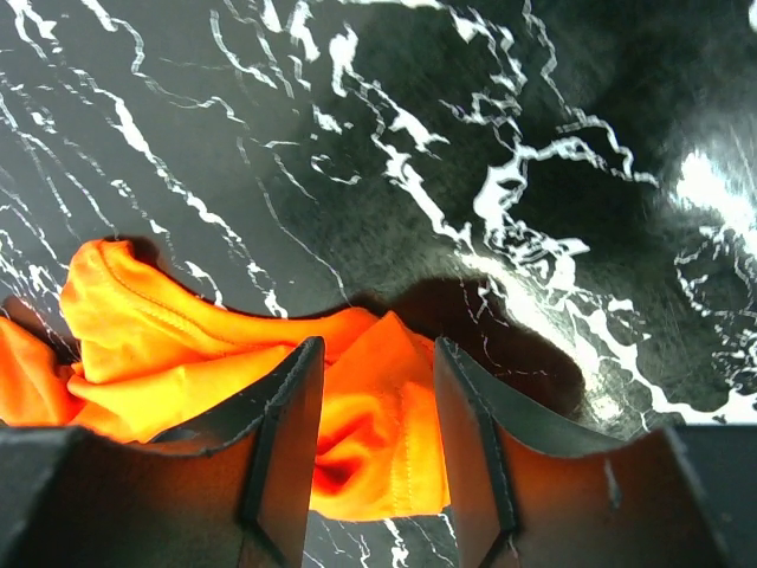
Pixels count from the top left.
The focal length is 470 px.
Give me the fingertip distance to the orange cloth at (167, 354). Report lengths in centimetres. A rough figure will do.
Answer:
approx. 18cm
